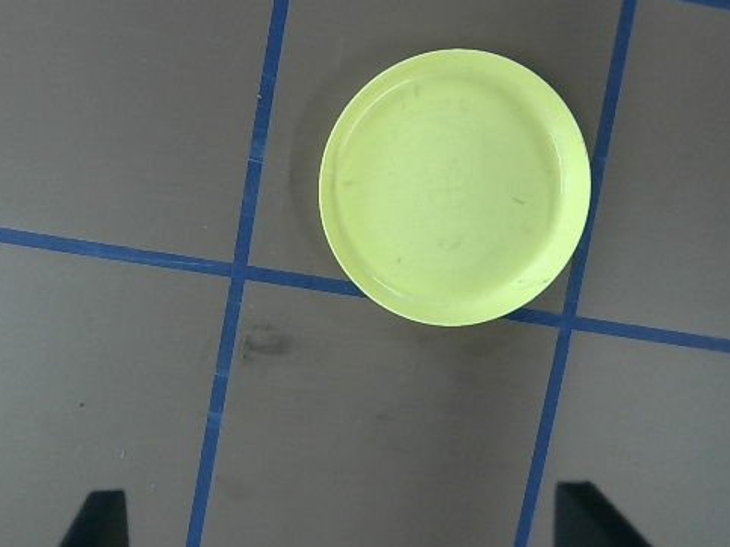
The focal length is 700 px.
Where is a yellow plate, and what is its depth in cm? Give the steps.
Location: (457, 185)
Opposite edges: (356, 285), (552, 90)
Size in pixels = √((552 - 356)² + (285 - 90)²) = 276 px
Real size ≈ 18.4 cm
Depth = focal length × real size / size in pixels = 700 × 18.4 / 276 = 46.7 cm
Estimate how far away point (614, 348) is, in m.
0.502
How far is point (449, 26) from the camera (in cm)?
47.2
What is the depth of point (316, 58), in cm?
46.9
